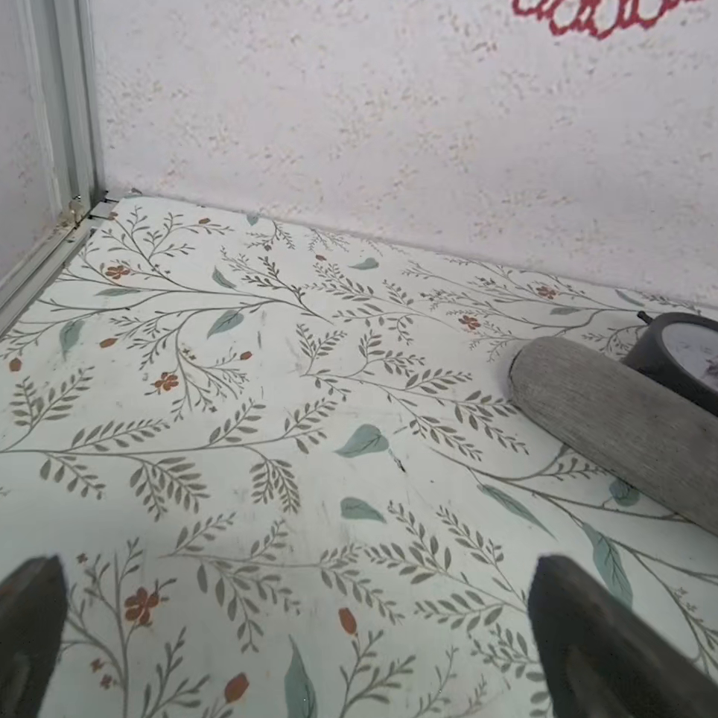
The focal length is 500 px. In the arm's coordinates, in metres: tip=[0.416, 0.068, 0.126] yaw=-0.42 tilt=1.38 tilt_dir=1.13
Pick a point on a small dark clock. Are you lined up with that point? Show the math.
Small dark clock: pixel (713, 372)
Going straight down, the gripper lands: below the image
Gap right in the image ≈ 0.266 m
Gap up in the image ≈ 0.177 m
Image right, in the arm's axes = (cos(yaw), sin(yaw)) = (cos(-0.42), sin(-0.42)) = (0.913, -0.408)
Image up, in the arm's axes = (-sin(yaw), cos(yaw)) = (0.408, 0.913)
Move = gap right × image right + gap up × image up = 0.266 × (0.913, -0.408) + 0.177 × (0.408, 0.913) = (0.315, 0.053) m
New position = tip + move = (0.416, 0.068) + (0.315, 0.053) = (0.731, 0.121) m
Length of the move = √(0.315² + 0.053²) = 0.319 m
Lined up (within 0.02 m)? 0.319 ≥ 0.02, so no
